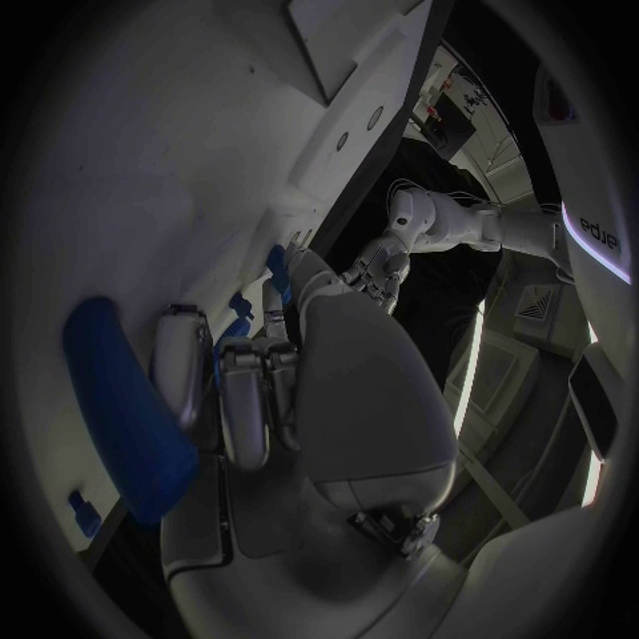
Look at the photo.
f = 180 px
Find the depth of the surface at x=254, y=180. 2.9 inches from the camera.
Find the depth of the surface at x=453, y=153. 37.4 inches from the camera.
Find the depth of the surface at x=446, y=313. 42.1 inches from the camera.
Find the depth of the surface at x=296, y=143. 3.1 inches from the camera.
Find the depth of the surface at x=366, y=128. 4.6 inches from the camera.
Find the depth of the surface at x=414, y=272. 40.5 inches from the camera.
